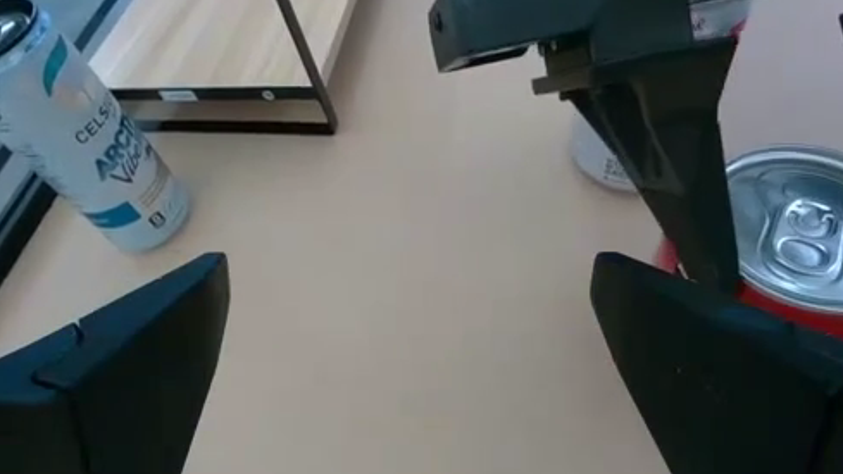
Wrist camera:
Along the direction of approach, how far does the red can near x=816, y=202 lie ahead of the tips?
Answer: approx. 4.8 cm
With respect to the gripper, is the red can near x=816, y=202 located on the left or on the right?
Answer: right
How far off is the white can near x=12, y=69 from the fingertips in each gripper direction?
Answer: 16.6 cm to the left, then 1.8 cm up, then 15.3 cm forward
